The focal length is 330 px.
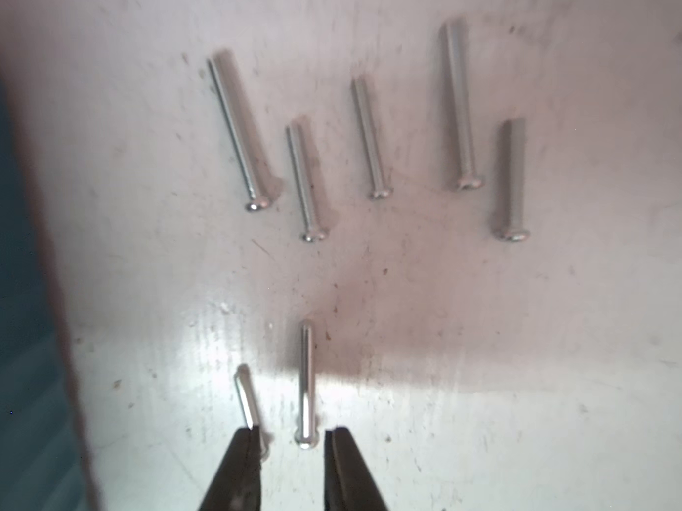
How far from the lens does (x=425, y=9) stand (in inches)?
3.87

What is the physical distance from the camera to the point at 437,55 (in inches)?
3.97

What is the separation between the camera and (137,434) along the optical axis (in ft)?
0.396

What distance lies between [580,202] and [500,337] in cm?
4.7

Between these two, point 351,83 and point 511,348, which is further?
point 511,348

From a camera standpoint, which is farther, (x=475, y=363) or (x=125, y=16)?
(x=475, y=363)

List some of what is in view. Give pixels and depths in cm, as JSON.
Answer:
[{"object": "table", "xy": [508, 425], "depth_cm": 12.9}, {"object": "screws", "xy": [370, 137], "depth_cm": 10.2}]

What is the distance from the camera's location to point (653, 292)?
12.2cm

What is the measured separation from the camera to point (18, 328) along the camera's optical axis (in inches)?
3.46

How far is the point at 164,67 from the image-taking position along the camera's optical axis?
0.095m

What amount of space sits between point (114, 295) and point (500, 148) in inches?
5.32

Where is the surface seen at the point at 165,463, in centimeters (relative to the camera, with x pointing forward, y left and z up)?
(12.4, 7.0, -7.8)

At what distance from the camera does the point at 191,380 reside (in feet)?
0.384

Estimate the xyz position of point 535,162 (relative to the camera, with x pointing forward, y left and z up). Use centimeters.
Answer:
(11.0, -5.9, 2.7)

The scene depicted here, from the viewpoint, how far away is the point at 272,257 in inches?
4.31

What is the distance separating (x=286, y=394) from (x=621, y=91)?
0.138m
